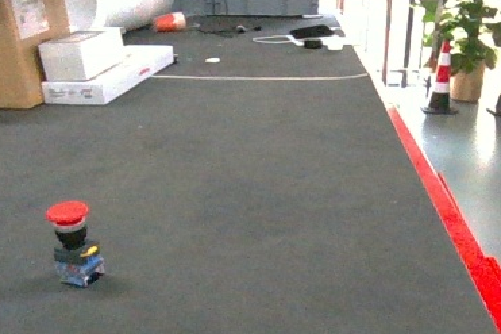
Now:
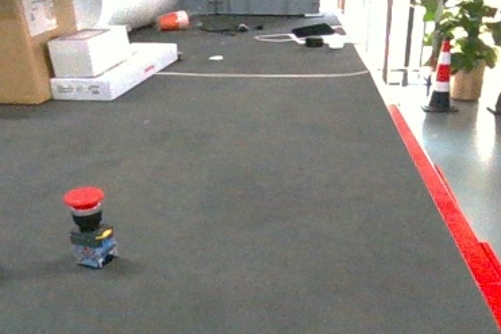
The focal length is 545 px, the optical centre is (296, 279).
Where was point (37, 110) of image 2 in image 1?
[27, 115]
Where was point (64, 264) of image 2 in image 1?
[47, 282]
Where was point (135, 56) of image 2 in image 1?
[130, 58]
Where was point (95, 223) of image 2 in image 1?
[79, 240]
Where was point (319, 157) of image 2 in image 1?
[317, 165]
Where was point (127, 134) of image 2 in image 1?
[120, 140]
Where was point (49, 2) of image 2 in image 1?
[40, 3]
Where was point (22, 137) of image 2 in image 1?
[11, 143]
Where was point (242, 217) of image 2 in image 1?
[237, 229]
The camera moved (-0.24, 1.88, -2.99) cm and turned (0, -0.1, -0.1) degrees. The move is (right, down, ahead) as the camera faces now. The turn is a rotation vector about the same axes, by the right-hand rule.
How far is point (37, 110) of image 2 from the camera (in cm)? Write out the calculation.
Same point in image 1: (27, 115)
Lens distortion: small
With the camera's turn undone = (27, 115) rotated by (0, 0.1, 0.1) degrees = (28, 115)
Parallax in x = 28 − 37 = -9 px, too small to triangulate
Depth by eye ≈ 113.4 cm
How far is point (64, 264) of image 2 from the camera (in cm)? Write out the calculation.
Same point in image 1: (47, 282)
Lens distortion: small
With the camera's turn undone = (47, 282) rotated by (0, 0.1, 0.1) degrees = (48, 282)
Parallax in y = 282 − 264 = 18 px
Pixels from centre = 282 − 279 = 3 px
Depth = (focal length × move down − pixels from centre × move ahead) ÷ parallax = (545 × 1.88 − 3 × (-2.99)) ÷ 18 = (1024.6 − (-8.97)) ÷ 18 = 1033.57 ÷ 18 = 57.4 cm
